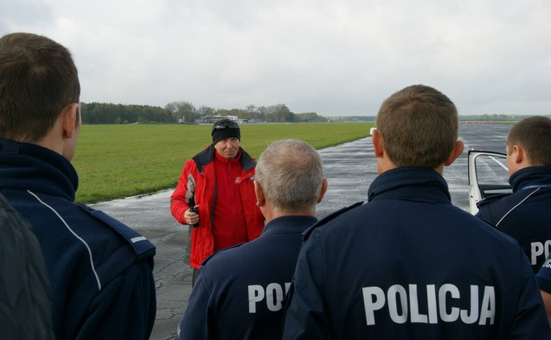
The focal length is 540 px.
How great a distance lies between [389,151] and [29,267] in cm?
145

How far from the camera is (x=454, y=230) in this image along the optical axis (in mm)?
1832

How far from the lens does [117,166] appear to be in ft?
85.0

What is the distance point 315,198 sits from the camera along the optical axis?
2.55 m

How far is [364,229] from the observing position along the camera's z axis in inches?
71.6

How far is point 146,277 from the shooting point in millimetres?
1717

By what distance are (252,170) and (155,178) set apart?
1529 cm

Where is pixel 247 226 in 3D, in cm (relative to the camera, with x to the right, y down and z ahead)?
(-25, 50, 475)

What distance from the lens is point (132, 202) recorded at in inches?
559

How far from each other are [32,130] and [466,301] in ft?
4.91

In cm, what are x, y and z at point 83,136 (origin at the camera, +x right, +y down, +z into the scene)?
(-2523, -440, 7038)

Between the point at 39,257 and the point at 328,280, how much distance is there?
1.13m

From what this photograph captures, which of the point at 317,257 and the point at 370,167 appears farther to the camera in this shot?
the point at 370,167

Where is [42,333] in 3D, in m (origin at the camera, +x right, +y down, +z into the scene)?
(-0.35, 0.24, 0.80)

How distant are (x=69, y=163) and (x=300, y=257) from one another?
834 millimetres

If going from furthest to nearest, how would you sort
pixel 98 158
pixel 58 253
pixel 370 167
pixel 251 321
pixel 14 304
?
1. pixel 98 158
2. pixel 370 167
3. pixel 251 321
4. pixel 58 253
5. pixel 14 304

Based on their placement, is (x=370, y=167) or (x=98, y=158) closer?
(x=370, y=167)

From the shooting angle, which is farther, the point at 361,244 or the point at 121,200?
the point at 121,200

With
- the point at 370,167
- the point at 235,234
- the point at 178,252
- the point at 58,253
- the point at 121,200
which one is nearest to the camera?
the point at 58,253

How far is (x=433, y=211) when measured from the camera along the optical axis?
73.4 inches

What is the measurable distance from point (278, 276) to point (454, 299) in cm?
78

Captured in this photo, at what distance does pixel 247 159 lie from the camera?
196 inches

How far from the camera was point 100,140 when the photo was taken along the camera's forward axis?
58750 millimetres
